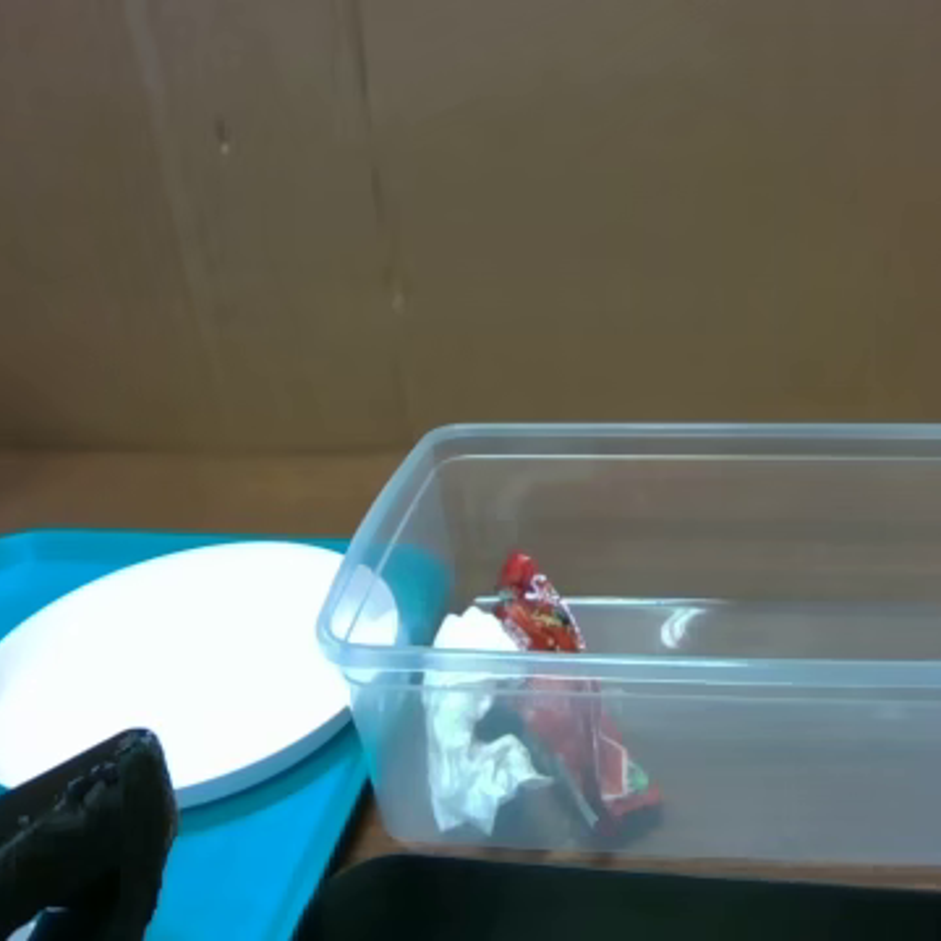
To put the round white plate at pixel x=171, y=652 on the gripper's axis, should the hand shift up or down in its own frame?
Down.
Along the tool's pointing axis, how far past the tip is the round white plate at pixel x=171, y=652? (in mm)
About 263 mm.
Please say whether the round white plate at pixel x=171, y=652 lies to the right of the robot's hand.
No
